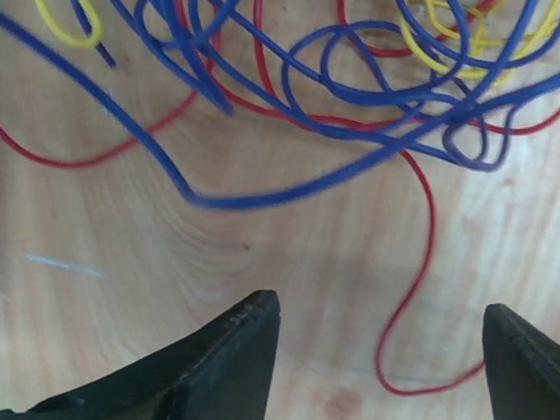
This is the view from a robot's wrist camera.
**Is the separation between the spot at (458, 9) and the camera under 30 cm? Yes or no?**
yes

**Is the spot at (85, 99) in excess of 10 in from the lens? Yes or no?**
no

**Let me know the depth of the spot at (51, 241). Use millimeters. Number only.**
184

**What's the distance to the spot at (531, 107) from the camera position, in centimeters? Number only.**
15.0

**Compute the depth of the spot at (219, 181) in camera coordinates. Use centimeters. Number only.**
17.0

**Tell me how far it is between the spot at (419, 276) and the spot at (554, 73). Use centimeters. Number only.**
7.4

